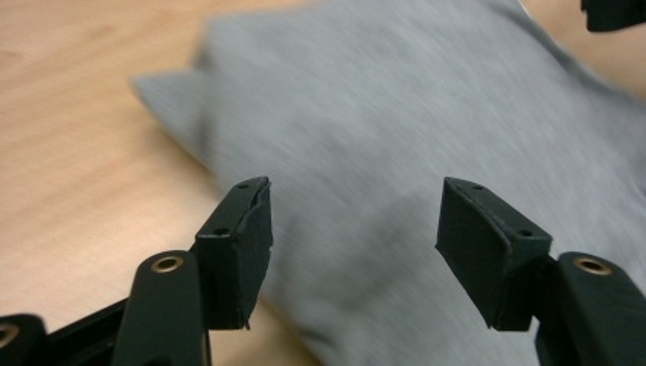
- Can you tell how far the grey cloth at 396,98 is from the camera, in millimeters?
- About 176 mm.
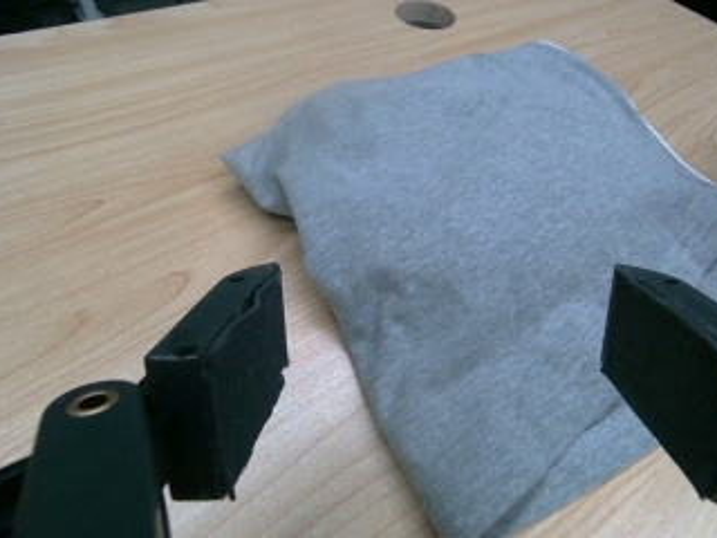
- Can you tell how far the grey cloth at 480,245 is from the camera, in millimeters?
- About 193 mm.
